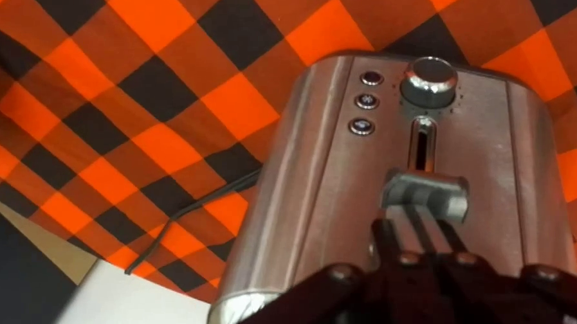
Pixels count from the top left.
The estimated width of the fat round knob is 0.026 m.
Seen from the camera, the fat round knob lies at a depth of 0.225 m.
